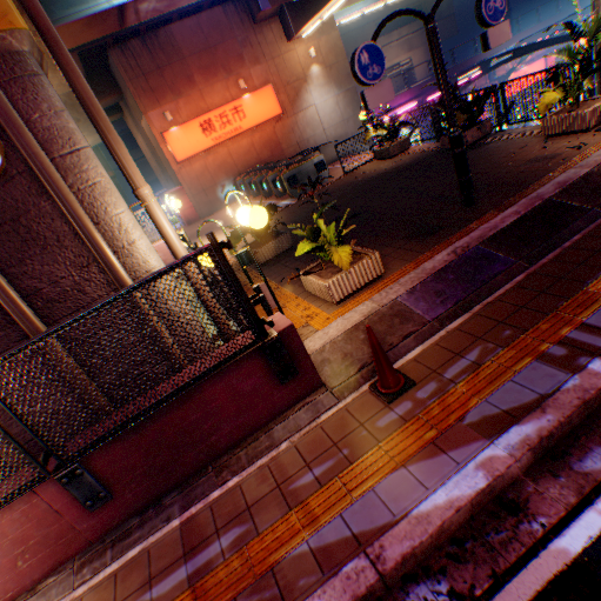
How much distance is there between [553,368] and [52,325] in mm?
5579

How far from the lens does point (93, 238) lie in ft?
14.1

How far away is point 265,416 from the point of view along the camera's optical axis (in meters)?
4.42

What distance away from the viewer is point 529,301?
4.51m

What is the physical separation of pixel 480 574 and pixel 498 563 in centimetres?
15

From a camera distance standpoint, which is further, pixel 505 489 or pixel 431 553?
pixel 505 489

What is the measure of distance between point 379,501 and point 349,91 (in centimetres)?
2492

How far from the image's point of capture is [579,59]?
7521mm

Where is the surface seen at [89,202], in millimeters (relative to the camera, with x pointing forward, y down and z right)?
(4501, -1159, -2508)

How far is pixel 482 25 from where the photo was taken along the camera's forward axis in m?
6.49

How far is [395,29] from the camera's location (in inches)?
1984

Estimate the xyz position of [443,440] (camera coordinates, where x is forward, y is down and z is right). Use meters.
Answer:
(3.38, 1.27, 1.29)

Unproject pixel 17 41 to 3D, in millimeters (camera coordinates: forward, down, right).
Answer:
(3954, -2680, -2940)

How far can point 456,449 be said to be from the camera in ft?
10.6

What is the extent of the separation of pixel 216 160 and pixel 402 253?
17.3 metres

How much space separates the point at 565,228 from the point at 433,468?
4.30m

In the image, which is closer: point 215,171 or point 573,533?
point 573,533

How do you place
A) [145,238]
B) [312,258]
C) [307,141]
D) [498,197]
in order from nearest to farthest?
[145,238] < [498,197] < [312,258] < [307,141]

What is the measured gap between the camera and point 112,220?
15.3 ft

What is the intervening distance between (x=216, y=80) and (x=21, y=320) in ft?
65.5

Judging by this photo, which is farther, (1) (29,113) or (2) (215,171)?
(2) (215,171)

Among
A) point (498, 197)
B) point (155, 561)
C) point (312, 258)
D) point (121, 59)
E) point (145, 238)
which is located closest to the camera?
point (155, 561)

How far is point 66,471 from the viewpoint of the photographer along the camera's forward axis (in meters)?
3.58
